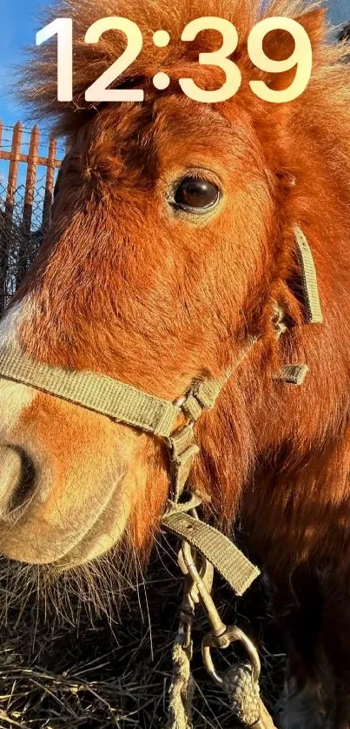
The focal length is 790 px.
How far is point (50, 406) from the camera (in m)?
0.54
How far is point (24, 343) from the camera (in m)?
0.54
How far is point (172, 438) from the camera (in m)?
0.58
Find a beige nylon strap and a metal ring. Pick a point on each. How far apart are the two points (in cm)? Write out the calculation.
Beige nylon strap: pixel (214, 550), depth ≈ 60.7 cm
Metal ring: pixel (225, 644), depth ≈ 58.8 cm
Difference in the image plane ≈ 6.5 cm
Depth difference = 60.7 - 58.8 = 1.9 cm
Total distance = sqrt(difference in the image plane^2 + depth difference^2) = sqrt(6.5^2 + 1.9^2) = 6.8 cm
